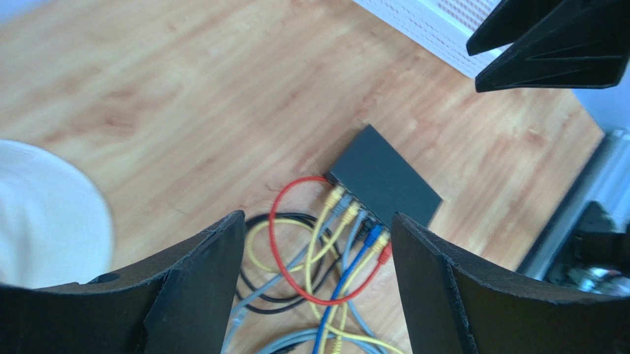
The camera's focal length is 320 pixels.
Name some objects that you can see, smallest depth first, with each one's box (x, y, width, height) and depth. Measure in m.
- white round plate: [0, 140, 114, 148], 0.332 m
- blue ethernet cable: [312, 225, 70, 129], 0.419 m
- black cable: [351, 217, 26, 31], 0.421 m
- black cable: [235, 213, 106, 102], 0.426 m
- black cable: [240, 213, 91, 90], 0.426 m

